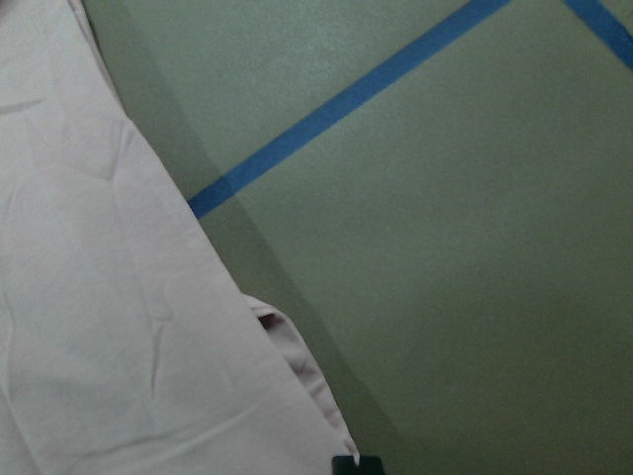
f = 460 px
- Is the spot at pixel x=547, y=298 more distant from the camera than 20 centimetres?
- No
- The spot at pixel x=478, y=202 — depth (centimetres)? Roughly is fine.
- Approximately 17 centimetres.
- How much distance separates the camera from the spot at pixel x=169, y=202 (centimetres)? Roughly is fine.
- The camera is 19 centimetres from the spot at pixel x=169, y=202.
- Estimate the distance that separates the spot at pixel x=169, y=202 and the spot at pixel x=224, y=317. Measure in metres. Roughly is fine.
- I get 0.05 metres.
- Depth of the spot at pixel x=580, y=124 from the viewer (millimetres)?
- About 170 millimetres.
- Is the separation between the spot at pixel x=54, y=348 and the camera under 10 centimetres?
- No
